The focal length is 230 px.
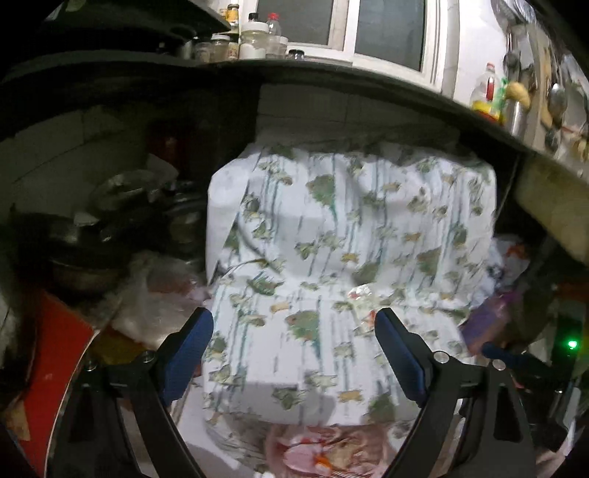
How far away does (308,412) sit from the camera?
0.28m

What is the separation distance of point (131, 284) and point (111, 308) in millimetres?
83

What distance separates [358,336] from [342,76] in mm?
508

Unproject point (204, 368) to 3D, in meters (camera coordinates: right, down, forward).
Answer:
(-0.148, 0.199, 0.313)

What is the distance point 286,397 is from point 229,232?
1.079 feet

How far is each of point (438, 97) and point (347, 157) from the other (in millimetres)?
247

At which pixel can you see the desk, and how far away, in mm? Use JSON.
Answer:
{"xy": [331, 79], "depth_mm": 380}

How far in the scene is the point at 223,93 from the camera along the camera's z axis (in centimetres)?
40.3

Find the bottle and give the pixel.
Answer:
(486, 93)

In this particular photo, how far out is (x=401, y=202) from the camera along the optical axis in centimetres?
41.6

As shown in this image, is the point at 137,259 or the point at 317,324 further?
the point at 137,259

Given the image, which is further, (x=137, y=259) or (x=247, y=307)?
(x=137, y=259)

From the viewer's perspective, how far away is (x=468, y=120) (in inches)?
13.47

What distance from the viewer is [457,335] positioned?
16.21 inches

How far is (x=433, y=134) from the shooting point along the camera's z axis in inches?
23.38

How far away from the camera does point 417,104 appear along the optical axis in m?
0.53

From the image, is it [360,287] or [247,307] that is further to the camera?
[360,287]

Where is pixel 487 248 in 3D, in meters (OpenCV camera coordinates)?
(0.493, 0.002, 0.419)

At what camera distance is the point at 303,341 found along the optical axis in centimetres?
39.4
